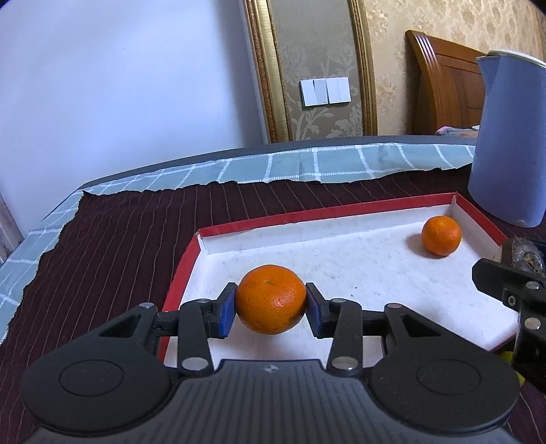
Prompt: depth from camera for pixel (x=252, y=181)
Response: 17.3 inches

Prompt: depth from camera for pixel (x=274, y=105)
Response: 28.9 inches

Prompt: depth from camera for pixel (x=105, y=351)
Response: 2.3 inches

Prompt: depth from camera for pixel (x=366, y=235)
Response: 10.5 inches

